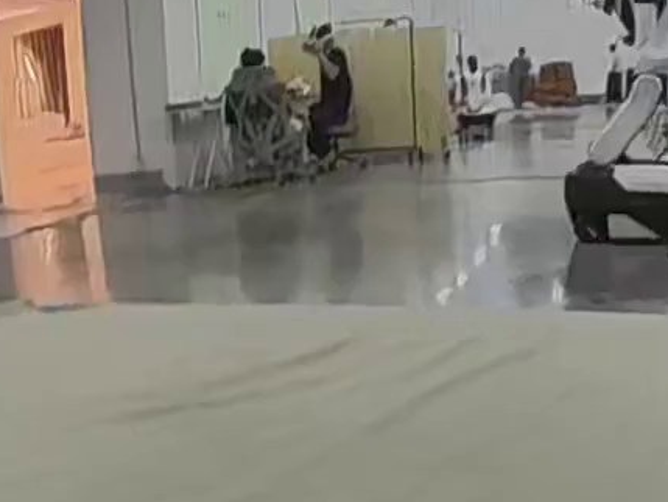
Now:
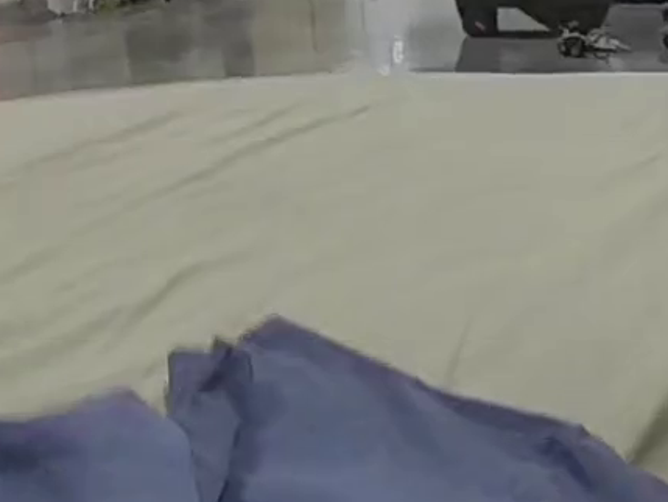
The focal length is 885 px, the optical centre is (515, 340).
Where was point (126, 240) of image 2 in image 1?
[340, 487]
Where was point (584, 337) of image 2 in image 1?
out of view
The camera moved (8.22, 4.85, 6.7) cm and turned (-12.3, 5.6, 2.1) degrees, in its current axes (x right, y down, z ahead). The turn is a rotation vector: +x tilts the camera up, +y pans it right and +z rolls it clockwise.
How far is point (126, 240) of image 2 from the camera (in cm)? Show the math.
Same point in image 1: (340, 487)
Lens distortion: too large to triangulate
Depth ~ 60.6 cm
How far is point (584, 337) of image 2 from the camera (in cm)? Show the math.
Same point in image 1: out of view, so can't triangulate
Depth ~ 45.5 cm
